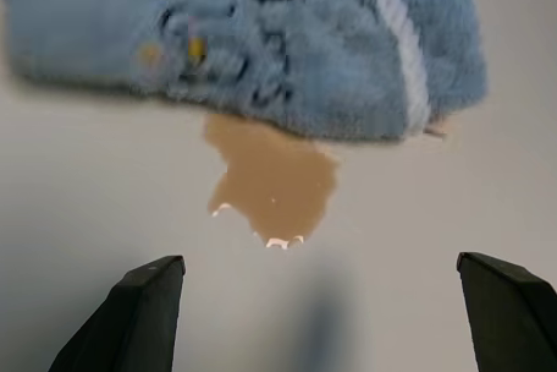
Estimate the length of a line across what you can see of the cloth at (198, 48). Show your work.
Actual size ≈ 17.7 cm
Edges: (7, 48), (479, 48)
Size in pixels = 479 - 7 = 472 px
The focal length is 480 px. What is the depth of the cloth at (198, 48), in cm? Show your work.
Depth = focal length × actual size / size in pixels = 480 × 17.7 / 472 = 18.0 cm
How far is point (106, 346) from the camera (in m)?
0.085
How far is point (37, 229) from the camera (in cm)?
14.6
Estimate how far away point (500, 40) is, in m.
0.229
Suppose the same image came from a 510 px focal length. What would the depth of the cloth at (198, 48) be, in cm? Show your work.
Depth = focal length × actual size / size in pixels = 510 × 17.7 / 472 = 19.1 cm
